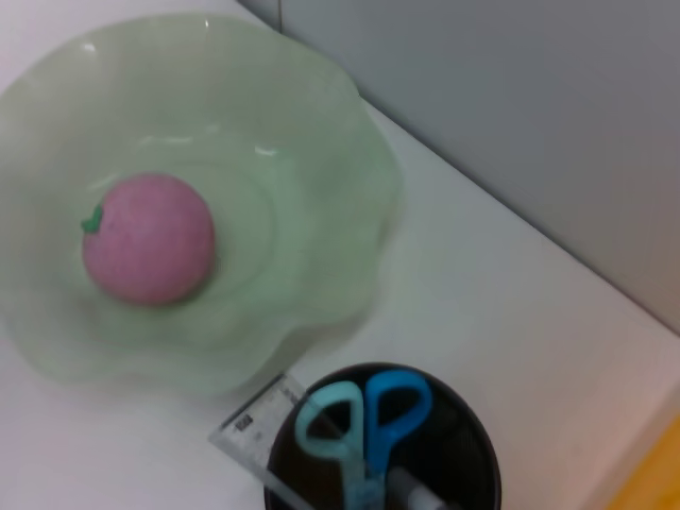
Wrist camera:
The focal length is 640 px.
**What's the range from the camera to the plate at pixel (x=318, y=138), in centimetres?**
37.0 centimetres

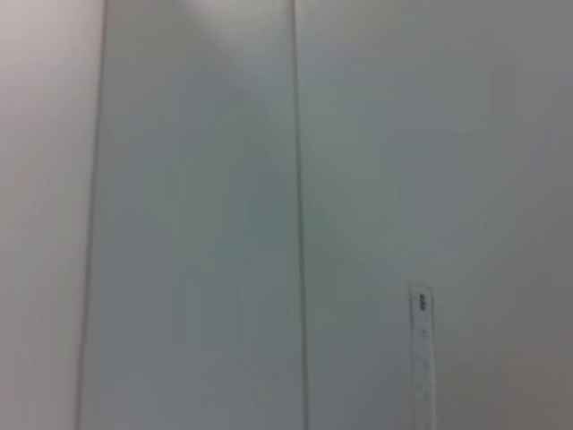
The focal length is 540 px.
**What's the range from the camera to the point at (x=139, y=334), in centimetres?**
70.8 centimetres

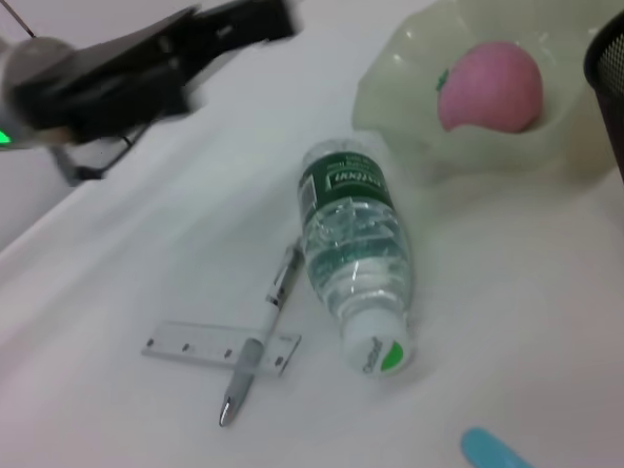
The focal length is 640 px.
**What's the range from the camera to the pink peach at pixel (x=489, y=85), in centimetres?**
38.8 centimetres

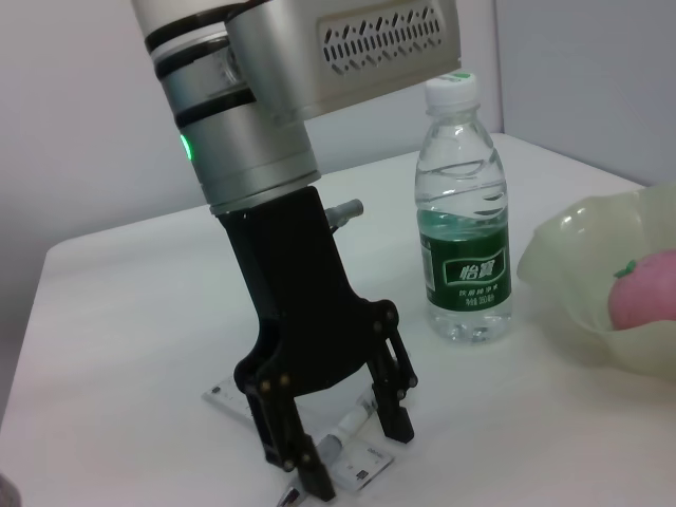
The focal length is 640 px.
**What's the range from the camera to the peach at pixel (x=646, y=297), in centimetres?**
38.1 centimetres

